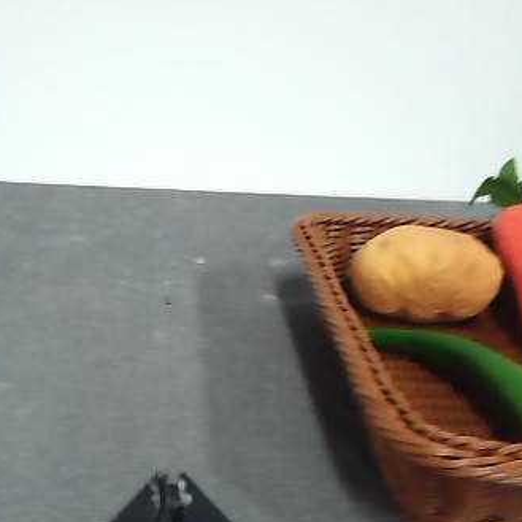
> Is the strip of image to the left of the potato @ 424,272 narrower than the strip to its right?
no
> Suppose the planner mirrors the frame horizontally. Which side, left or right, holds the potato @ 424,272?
left
